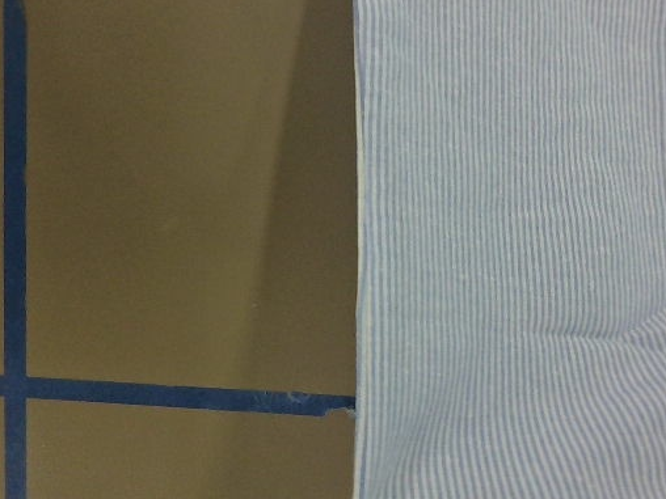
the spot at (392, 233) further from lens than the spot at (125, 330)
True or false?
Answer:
false
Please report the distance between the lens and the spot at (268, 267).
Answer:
roughly 25.8 centimetres
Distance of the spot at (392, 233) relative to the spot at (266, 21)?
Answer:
roughly 10.2 centimetres
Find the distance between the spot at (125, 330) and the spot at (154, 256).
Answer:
roughly 3.5 centimetres
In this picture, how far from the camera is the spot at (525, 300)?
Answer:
roughly 23.3 centimetres
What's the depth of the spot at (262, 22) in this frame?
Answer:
roughly 24.4 centimetres
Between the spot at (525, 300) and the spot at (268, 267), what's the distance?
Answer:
roughly 10.4 centimetres
